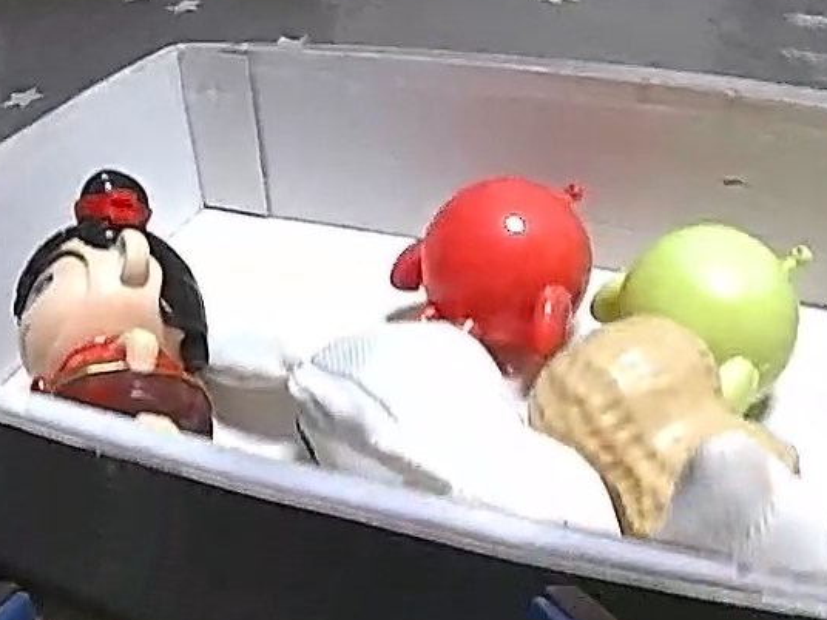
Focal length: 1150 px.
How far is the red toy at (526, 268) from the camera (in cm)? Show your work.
True size ≈ 4.8 cm
Endpoints: (438, 211), (579, 303)
Size in pixels = √((579 - 438)² + (303 - 211)²) = 168 px
Distance = focal length × true size / size in pixels = 1150 × 4.8 / 168 = 32.9 cm
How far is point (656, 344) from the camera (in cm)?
24.8
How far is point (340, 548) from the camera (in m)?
0.202
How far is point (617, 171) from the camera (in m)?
0.345
